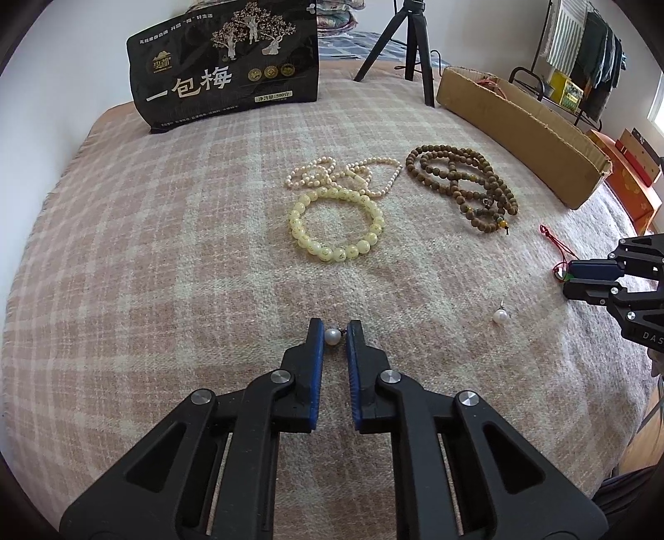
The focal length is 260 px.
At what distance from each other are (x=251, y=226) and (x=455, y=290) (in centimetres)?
13.2

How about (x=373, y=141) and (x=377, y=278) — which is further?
(x=373, y=141)

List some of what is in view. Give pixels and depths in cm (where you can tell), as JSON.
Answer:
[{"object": "pale yellow bead bracelet", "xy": [336, 224]}, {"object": "pearl strand", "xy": [347, 172]}, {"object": "pearl earring", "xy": [332, 335], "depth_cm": 12.0}, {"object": "plaid blanket", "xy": [165, 249], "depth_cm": 14.6}]

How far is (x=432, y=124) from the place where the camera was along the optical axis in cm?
25.4

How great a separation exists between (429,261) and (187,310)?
0.145 m

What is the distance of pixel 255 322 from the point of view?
125mm

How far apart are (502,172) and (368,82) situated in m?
0.254

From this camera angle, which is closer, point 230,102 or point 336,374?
point 336,374

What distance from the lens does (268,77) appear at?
237mm

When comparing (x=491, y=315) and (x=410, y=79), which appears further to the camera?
(x=410, y=79)

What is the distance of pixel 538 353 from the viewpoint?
11.5cm

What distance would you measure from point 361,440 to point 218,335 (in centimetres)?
8.8

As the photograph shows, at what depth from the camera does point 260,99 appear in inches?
10.08

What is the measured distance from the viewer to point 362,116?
24.9 centimetres

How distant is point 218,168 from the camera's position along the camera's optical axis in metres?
0.192

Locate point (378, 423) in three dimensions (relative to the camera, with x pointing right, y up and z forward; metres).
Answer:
(0.014, -0.049, 0.065)

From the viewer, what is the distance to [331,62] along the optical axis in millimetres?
405

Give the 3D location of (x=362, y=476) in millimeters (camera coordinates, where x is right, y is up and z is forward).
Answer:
(14, -98, 87)
